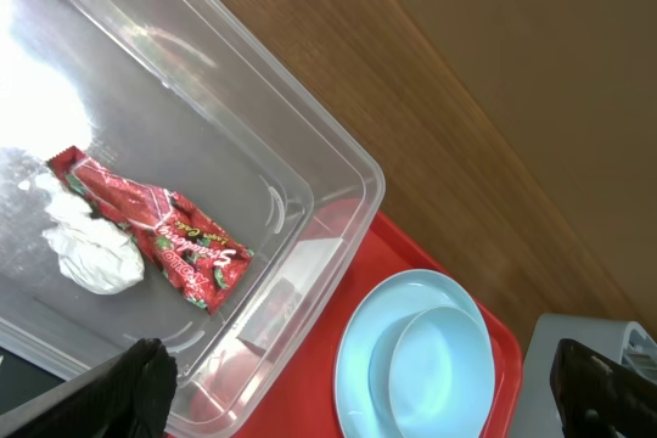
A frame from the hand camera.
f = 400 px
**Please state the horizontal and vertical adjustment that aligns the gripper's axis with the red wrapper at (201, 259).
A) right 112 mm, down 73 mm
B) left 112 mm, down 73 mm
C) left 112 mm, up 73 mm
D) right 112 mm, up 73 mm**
B

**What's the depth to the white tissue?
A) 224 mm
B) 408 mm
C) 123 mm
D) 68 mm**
A

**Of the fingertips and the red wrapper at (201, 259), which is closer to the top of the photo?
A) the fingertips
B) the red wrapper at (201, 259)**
B

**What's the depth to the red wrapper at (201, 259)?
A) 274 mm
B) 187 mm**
A

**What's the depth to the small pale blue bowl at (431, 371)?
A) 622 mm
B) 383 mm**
B

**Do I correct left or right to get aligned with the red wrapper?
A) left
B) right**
A

